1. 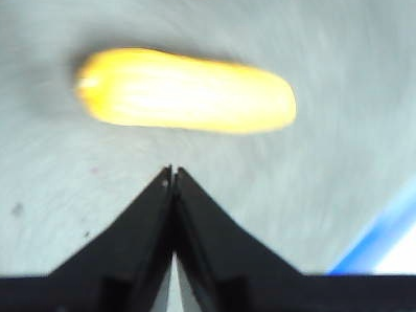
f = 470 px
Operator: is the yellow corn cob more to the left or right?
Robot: Left
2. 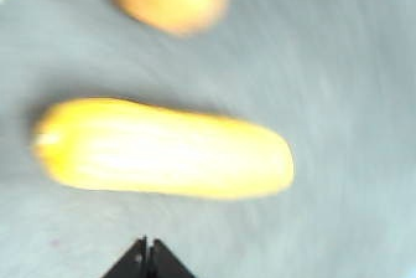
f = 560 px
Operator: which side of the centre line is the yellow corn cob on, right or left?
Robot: Left
